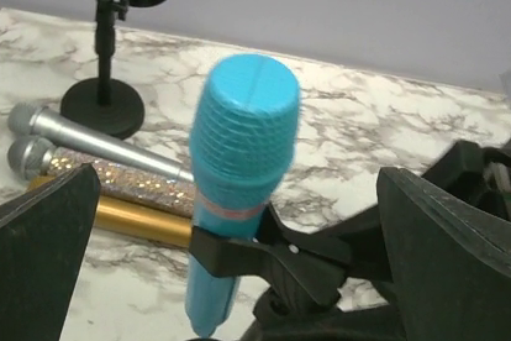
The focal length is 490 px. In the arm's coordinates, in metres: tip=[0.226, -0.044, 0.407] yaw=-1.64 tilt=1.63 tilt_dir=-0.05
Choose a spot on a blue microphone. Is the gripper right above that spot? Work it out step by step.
Blue microphone: at (243, 145)
Where the gripper would land: below the image
Gap right in the image ≈ 0.006 m
Gap up in the image ≈ 0.031 m
Image right, in the arm's axes = (cos(yaw), sin(yaw)) = (cos(-1.64), sin(-1.64)) = (-0.069, -0.998)
Image up, in the arm's axes = (-sin(yaw), cos(yaw)) = (0.998, -0.069)
Move = gap right × image right + gap up × image up = 0.006 × (-0.069, -0.998) + 0.031 × (0.998, -0.069) = (0.031, -0.008) m
Target = tip + move = (0.226, -0.044) + (0.031, -0.008) = (0.257, -0.052) m
Length of the move = √(0.031² + (-0.008)²) = 0.032 m
Lined up (within 0.02 m)? 0.032 ≥ 0.02, so no
